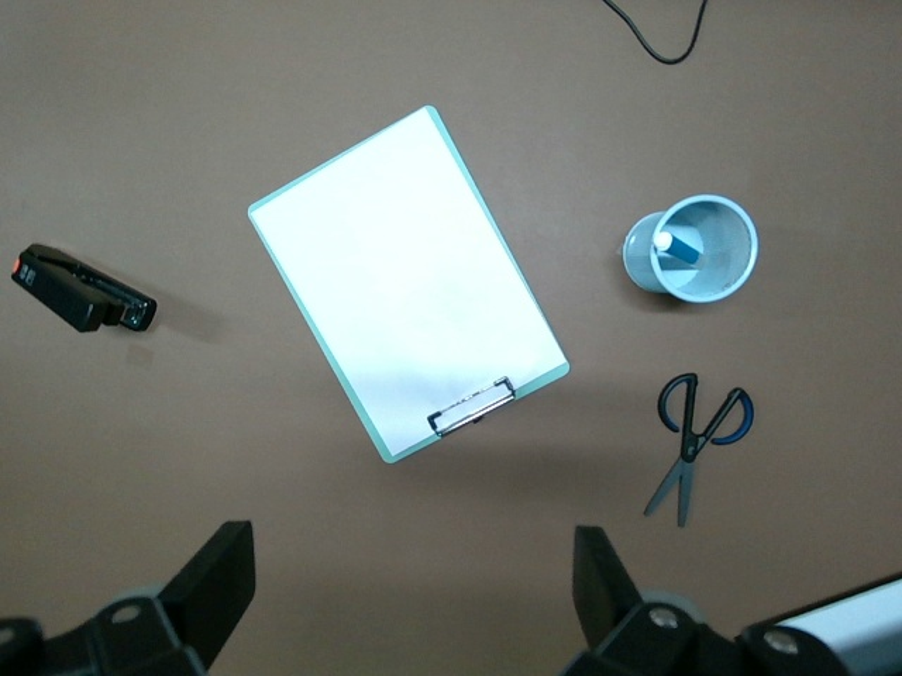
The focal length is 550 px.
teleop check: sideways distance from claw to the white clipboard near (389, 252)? 5.2cm left
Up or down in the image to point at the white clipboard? up
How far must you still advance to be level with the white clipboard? 41.6cm
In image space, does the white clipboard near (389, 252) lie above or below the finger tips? above
